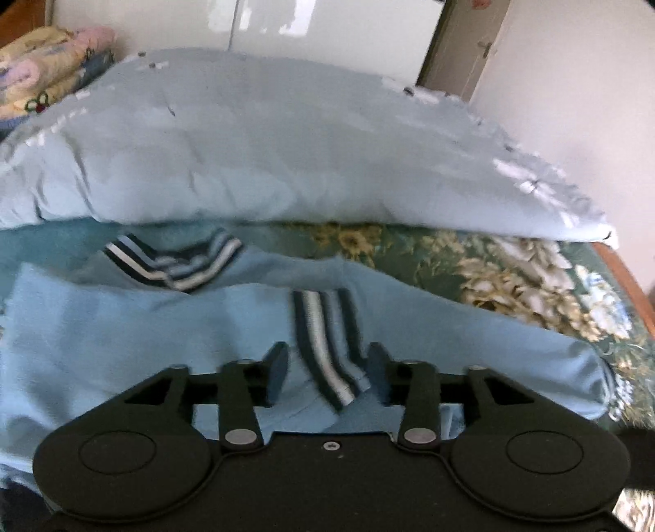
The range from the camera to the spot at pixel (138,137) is 32.0 centimetres.
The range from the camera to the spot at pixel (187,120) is 36.9 centimetres.
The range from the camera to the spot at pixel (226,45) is 109.2 centimetres.
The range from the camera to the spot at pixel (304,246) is 34.5 centimetres.
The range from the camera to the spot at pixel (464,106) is 110.6 centimetres.
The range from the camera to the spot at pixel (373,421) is 18.8 centimetres.
